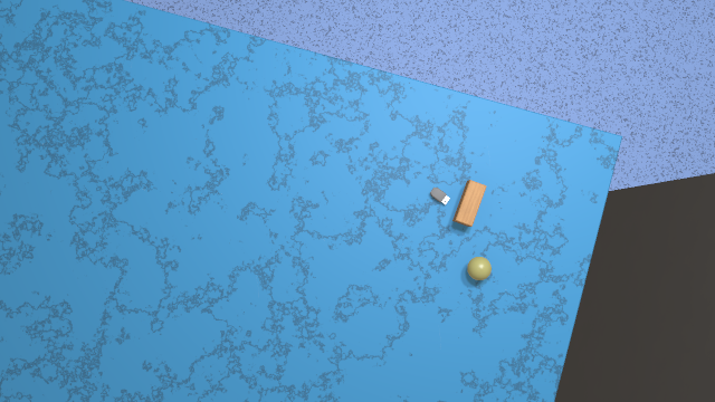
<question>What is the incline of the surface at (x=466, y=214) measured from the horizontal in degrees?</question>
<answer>Around 0 deg.</answer>
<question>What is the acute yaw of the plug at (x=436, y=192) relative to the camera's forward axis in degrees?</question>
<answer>Around 49 deg.</answer>
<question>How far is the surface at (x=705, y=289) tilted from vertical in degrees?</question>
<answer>Around 0 deg.</answer>
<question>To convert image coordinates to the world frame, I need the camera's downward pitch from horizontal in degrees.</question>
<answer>Around 87 deg.</answer>
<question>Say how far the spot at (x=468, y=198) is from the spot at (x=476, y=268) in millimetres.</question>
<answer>Around 117 millimetres.</answer>
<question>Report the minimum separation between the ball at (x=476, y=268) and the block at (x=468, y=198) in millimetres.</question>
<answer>Around 51 millimetres.</answer>
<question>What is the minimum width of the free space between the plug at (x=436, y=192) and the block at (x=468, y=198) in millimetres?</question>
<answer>Around 17 millimetres.</answer>
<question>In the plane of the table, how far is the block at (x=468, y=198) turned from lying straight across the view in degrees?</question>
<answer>Around 70 deg.</answer>
